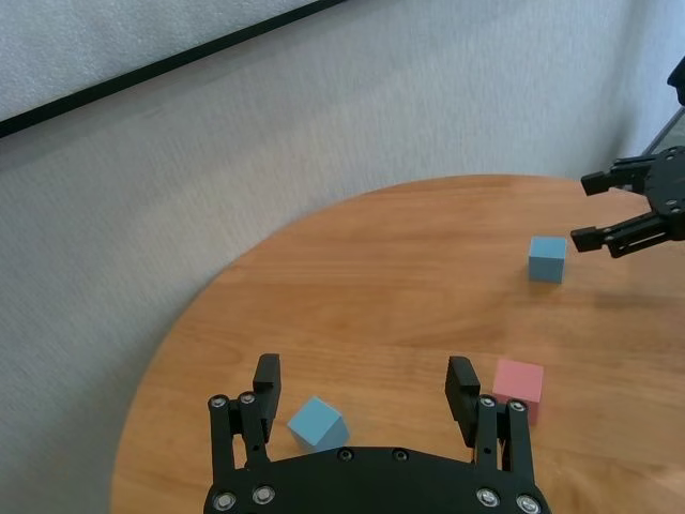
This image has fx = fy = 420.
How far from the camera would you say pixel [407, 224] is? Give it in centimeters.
52.2 cm
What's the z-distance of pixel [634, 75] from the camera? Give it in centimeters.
140.6 cm
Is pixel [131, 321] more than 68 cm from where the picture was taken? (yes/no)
No
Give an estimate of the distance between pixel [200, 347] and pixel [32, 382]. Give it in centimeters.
17.7 cm
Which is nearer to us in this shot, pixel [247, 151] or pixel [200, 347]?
Pixel [200, 347]
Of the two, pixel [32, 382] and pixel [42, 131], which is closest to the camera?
Pixel [42, 131]
